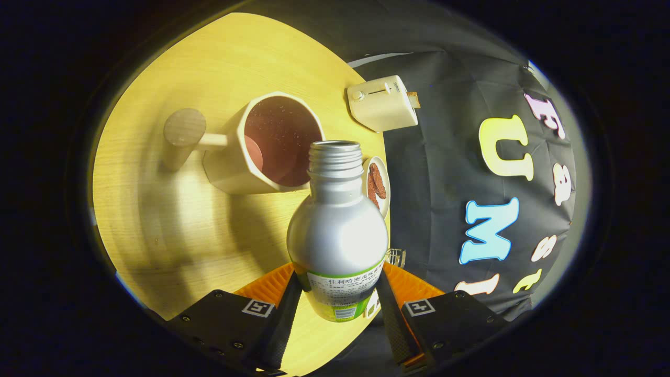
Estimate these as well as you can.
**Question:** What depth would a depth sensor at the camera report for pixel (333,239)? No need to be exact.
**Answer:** Roughly 8 centimeters.

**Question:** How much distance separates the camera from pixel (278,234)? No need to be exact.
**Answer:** It's 22 centimeters away.

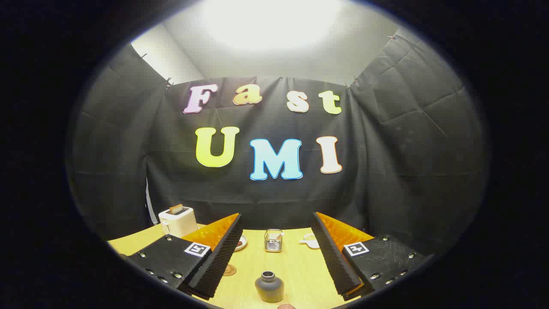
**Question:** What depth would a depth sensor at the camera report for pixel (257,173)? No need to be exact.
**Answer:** Roughly 86 centimeters.

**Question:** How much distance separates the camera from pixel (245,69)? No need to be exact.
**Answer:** It's 181 centimeters away.

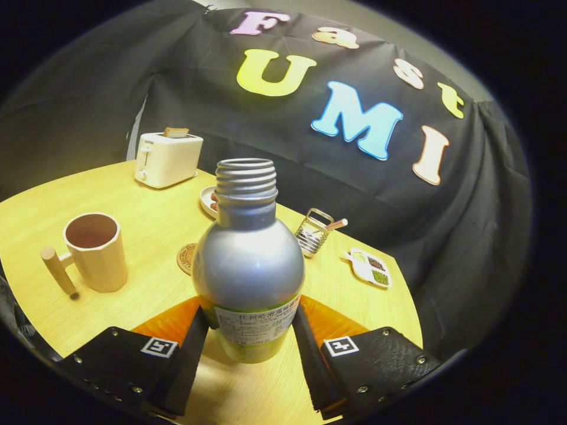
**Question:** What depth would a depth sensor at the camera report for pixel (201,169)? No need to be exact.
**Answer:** Roughly 81 centimeters.

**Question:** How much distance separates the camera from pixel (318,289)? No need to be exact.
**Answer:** It's 36 centimeters away.

